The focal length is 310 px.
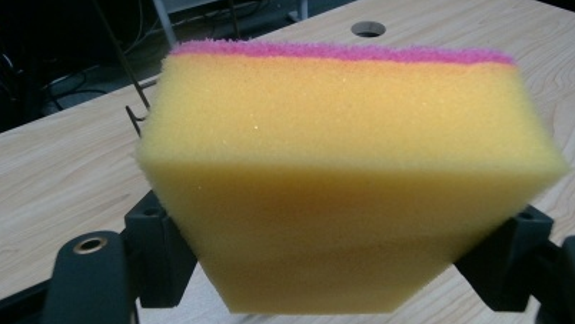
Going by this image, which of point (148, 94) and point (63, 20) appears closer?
point (148, 94)

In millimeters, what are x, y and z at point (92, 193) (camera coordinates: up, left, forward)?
(-29, 182, 289)

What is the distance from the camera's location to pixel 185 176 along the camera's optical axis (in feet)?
0.15

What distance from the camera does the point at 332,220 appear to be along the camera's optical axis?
2.24 inches

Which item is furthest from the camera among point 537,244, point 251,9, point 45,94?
point 251,9

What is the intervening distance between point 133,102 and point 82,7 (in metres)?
1.26

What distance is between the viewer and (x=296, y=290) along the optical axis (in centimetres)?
9.3

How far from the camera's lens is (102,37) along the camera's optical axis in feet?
4.45

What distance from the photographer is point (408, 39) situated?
42.3 centimetres

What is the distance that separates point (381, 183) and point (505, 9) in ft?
1.87

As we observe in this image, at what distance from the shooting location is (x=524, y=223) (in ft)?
0.21

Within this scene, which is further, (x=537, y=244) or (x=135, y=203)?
(x=135, y=203)

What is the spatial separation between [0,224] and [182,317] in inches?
7.75

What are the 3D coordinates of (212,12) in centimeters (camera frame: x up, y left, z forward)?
(96.0, 48.0, 197.3)

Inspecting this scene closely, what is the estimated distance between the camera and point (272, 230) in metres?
0.06

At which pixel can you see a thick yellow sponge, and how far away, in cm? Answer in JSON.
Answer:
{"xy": [343, 181], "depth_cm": 4.7}

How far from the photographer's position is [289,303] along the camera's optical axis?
0.352ft
